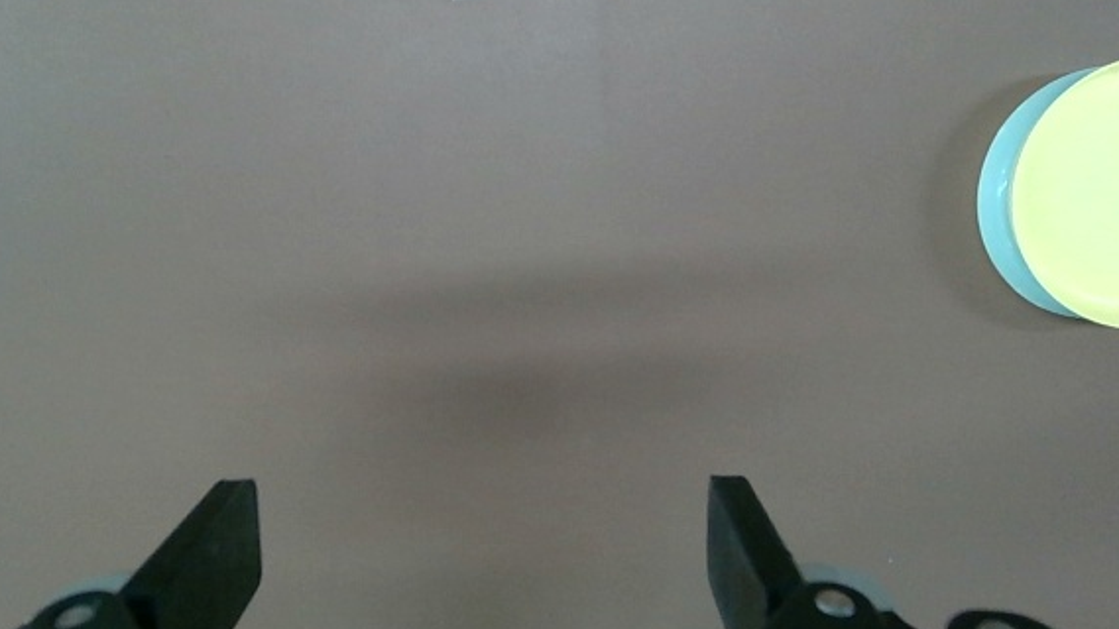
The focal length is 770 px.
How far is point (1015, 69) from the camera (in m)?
0.531
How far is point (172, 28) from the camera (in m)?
0.541
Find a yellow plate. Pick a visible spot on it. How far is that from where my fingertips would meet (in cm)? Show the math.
Where the fingertips would meet: at (483, 495), depth ≈ 16.4 cm
Yellow plate: at (1096, 191), depth ≈ 51.0 cm
Ahead = object depth - fingertip depth = 51.0 - 16.4 = 34.6 cm
Right of the fingertips ≈ 39.2 cm
Down from the fingertips ≈ -7.3 cm
Straight-line distance = √(ahead² + right² + down²) = √(34.6² + 39.2² + (-7.3)²) = 52.8 cm
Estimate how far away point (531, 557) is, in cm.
58.4
